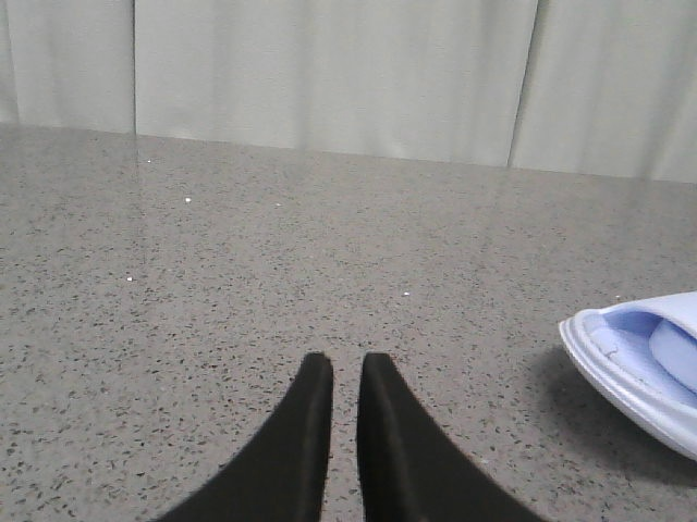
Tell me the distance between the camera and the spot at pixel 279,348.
268 mm.

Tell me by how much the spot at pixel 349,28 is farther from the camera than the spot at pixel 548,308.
254 mm.

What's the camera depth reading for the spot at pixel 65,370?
237 mm.

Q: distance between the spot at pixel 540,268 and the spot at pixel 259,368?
233 mm.

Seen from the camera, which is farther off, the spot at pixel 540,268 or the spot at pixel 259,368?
The spot at pixel 540,268.

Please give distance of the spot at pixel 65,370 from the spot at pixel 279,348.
94 mm.

